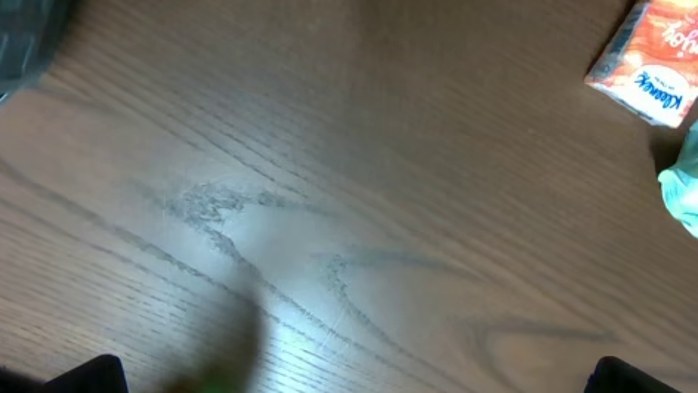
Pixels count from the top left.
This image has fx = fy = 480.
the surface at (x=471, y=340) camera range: 0.332 metres.
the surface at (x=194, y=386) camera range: 0.337 metres.
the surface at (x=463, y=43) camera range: 0.283 metres.
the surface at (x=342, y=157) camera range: 0.298 metres.
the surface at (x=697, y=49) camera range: 0.255 metres.
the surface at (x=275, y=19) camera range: 0.278 metres.
